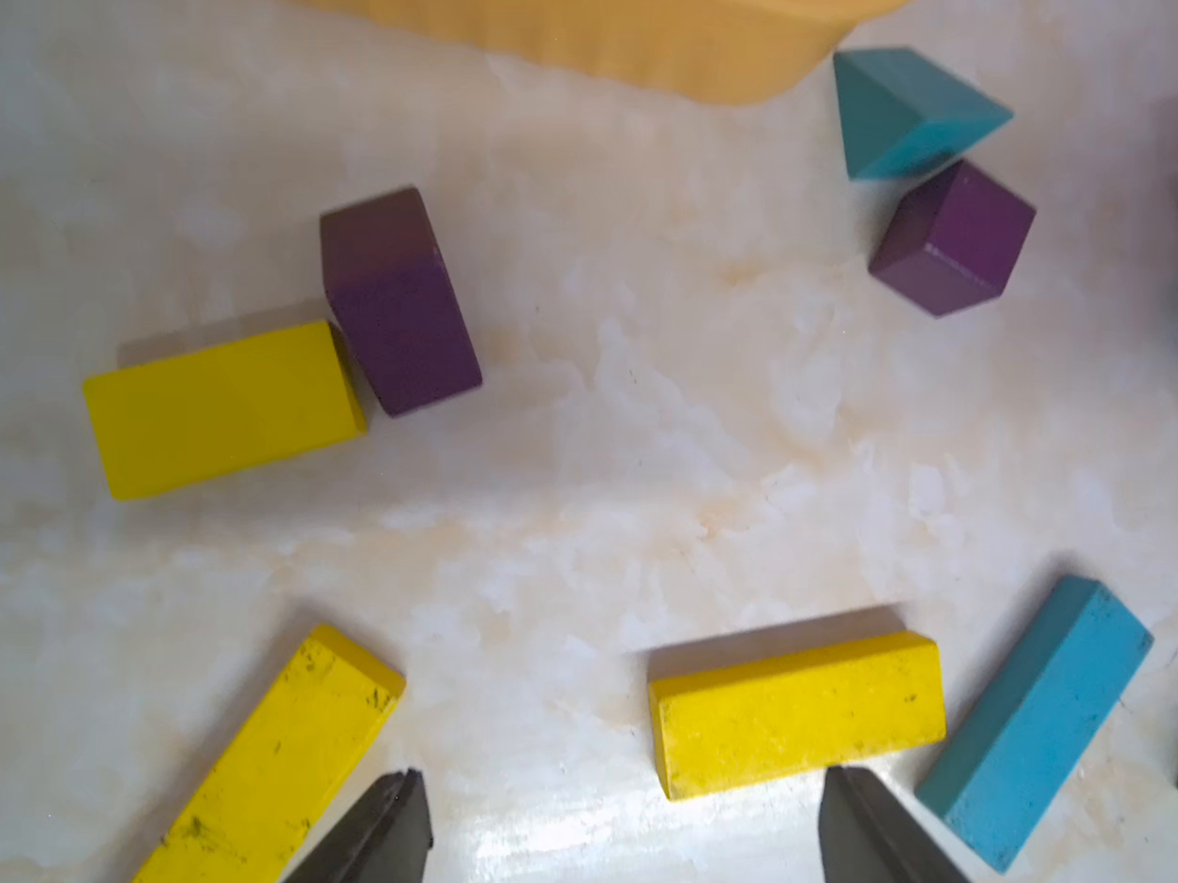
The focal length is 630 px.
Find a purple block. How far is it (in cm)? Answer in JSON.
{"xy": [387, 282], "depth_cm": 15.7}
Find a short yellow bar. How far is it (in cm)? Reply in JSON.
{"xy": [210, 413], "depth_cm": 16.2}
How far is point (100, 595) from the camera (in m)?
0.170
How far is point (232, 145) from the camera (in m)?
0.177
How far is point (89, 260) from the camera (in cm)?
17.0
